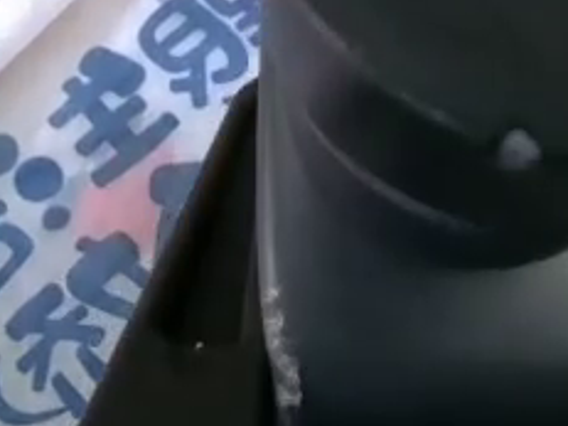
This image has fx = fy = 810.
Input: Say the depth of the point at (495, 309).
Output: The point at (495, 309) sits about 6.6 cm away.
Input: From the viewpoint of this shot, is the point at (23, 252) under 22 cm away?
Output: Yes
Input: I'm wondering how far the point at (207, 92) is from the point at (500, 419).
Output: About 11.7 cm apart.
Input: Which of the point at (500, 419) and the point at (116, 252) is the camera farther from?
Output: Looks like the point at (116, 252).
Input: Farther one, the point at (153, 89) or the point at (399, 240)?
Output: The point at (153, 89) is deeper.
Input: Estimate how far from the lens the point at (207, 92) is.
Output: I'd say 17.2 cm.
